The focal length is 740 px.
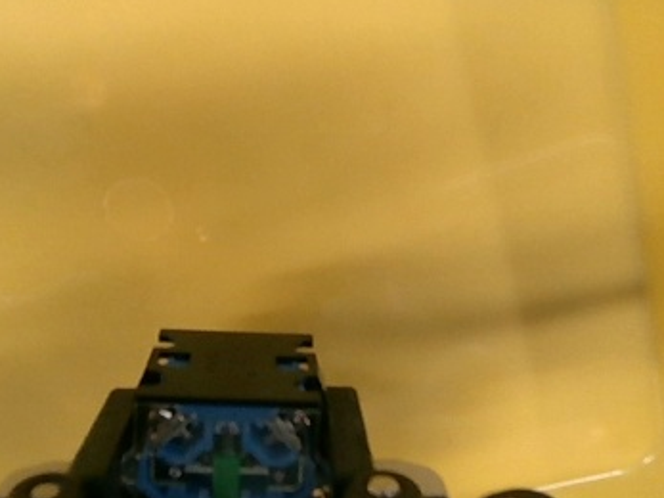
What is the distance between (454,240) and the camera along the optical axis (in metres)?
0.175

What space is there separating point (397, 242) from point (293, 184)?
0.028 metres

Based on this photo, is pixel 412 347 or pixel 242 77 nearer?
pixel 242 77

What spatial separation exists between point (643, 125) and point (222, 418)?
0.107m

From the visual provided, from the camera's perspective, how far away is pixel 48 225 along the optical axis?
0.550 feet

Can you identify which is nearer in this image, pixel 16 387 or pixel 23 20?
pixel 23 20

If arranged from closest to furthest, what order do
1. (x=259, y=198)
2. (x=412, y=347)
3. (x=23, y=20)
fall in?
(x=23, y=20) < (x=259, y=198) < (x=412, y=347)

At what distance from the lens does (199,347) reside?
0.505ft

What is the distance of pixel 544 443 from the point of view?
207 mm

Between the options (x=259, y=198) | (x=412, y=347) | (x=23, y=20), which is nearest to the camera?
(x=23, y=20)

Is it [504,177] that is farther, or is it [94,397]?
[94,397]

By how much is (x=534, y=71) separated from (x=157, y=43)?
79 mm

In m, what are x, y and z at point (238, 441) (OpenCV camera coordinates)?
(-0.017, 0.034, 0.134)

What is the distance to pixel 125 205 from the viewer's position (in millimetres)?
166

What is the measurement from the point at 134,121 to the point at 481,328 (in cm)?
9.7

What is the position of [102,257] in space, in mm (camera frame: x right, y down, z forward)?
(-55, 2, 173)

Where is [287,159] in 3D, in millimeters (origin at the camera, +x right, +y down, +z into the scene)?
(-10, -20, 163)

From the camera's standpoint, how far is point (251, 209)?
6.62 inches

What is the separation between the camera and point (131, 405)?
15.4 cm

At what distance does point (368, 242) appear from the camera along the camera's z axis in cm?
17.4

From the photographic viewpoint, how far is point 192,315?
182 millimetres

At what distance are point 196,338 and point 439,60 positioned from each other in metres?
0.077

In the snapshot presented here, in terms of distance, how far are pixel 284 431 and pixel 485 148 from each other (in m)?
0.075
